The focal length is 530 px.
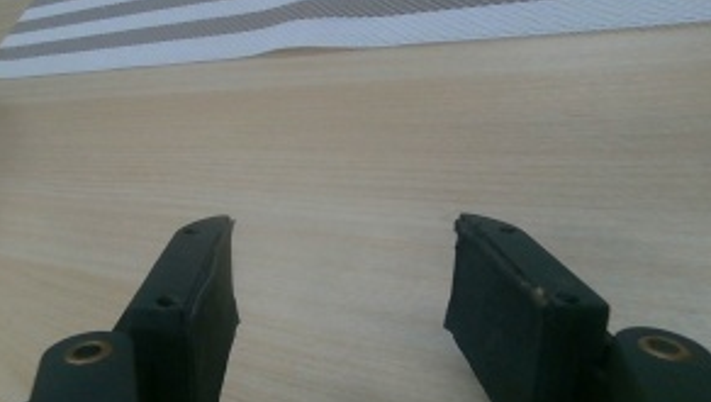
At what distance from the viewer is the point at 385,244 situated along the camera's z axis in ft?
0.469

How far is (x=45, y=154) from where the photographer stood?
0.226 metres

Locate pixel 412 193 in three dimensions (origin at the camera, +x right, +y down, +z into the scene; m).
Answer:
(0.015, -0.002, 0.149)

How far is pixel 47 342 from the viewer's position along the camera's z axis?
168 mm

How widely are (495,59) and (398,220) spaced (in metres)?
0.058

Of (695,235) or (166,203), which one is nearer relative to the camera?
(695,235)

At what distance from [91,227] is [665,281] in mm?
179

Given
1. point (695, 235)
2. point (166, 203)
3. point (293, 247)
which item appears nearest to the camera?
point (695, 235)

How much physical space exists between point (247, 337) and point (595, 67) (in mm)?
119

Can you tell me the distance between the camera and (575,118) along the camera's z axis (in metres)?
0.144

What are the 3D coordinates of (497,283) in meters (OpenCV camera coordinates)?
(0.021, 0.013, 0.083)

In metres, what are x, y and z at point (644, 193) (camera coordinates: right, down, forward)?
(0.065, -0.002, 0.128)

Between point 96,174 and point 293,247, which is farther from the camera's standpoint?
point 96,174

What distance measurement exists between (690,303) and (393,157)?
79 mm

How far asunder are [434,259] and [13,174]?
20.1cm

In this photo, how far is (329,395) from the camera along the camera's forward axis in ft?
0.416

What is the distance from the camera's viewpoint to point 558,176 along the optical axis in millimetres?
137

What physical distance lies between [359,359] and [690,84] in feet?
0.342

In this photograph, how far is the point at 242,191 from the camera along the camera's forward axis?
0.171 meters

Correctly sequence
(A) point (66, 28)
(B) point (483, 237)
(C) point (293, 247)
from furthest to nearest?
(A) point (66, 28)
(C) point (293, 247)
(B) point (483, 237)

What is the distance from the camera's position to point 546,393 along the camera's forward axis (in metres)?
0.073

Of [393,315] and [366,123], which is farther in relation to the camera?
[366,123]

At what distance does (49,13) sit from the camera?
0.301 metres
